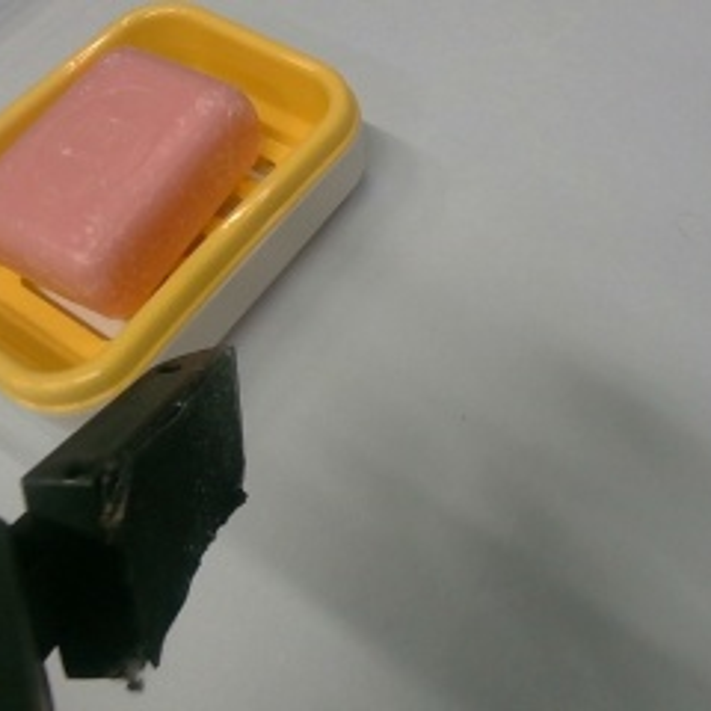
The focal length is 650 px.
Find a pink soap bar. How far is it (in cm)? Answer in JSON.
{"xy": [87, 211], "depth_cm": 17.0}
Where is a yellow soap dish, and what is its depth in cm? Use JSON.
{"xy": [318, 155], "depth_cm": 18.6}
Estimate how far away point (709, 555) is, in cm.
17.3
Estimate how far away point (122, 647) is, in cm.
6.8
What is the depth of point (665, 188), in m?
0.226
